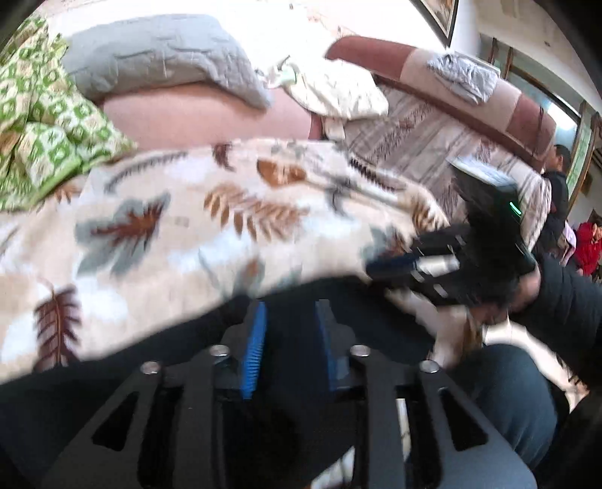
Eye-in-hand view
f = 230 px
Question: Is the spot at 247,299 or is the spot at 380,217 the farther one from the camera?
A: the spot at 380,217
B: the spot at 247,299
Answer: A

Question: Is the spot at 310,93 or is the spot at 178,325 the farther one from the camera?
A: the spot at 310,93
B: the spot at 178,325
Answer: A

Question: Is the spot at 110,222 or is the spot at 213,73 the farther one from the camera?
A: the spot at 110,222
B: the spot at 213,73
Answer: B

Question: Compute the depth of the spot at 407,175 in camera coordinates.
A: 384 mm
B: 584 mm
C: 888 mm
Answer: B

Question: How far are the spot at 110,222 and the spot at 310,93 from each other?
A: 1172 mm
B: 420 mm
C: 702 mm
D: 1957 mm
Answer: C

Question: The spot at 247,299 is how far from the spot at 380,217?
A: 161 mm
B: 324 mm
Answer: B

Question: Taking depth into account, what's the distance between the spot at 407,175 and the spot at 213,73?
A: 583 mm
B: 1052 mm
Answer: A

